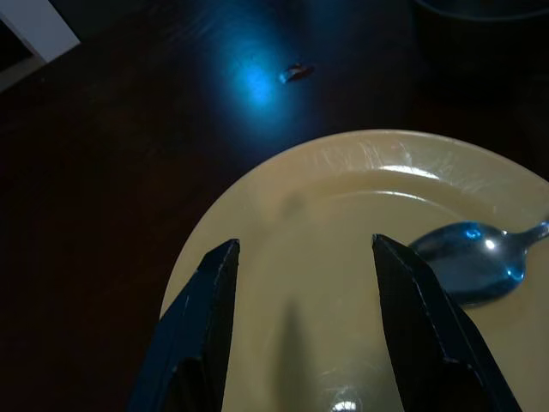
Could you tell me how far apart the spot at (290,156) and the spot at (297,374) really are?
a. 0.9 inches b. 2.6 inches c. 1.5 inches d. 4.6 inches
d
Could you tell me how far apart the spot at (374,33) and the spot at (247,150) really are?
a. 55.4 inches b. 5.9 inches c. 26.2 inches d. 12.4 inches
b
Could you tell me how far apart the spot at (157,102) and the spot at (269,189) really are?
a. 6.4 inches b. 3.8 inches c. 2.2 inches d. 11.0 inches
a
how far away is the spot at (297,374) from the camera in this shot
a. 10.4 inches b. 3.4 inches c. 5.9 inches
c
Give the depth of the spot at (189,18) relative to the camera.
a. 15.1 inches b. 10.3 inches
a
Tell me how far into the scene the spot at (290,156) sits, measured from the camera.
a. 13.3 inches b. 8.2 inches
b
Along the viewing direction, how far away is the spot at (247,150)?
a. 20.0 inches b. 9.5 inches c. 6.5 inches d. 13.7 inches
b
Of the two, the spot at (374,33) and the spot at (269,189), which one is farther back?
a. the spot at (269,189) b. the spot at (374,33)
b
